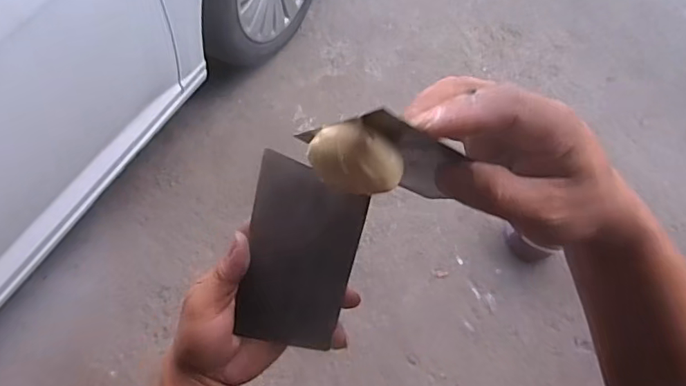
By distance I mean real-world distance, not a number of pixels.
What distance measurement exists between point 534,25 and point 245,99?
1099 millimetres

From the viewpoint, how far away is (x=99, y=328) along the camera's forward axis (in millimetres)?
1509

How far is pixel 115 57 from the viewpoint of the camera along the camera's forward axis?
1.130 meters

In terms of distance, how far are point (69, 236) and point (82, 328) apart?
0.890 ft

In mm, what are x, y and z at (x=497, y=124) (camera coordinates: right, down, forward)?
(69, -31, 230)

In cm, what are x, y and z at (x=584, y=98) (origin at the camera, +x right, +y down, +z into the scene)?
(83.3, -32.5, 177.2)

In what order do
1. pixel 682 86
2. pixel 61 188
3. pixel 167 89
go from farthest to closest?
pixel 682 86 > pixel 167 89 > pixel 61 188

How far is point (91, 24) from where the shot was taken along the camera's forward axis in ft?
3.389

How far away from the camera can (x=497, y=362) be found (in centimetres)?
141.4

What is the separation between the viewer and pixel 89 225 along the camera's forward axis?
148.5 centimetres

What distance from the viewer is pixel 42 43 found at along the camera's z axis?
0.972m

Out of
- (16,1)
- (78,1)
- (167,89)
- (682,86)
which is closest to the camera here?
(16,1)

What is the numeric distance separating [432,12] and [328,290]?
1.756 meters

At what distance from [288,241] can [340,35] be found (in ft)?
5.321

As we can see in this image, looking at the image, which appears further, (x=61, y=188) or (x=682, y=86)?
(x=682, y=86)

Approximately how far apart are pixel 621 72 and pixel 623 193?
187.3cm

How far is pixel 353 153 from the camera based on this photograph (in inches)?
9.09

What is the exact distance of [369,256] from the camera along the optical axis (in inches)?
58.09

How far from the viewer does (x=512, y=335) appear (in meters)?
1.444

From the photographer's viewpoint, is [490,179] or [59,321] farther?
[59,321]

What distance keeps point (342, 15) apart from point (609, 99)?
0.996 metres

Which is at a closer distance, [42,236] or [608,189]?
[608,189]

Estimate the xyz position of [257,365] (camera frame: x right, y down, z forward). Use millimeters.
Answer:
(-64, 130, 387)
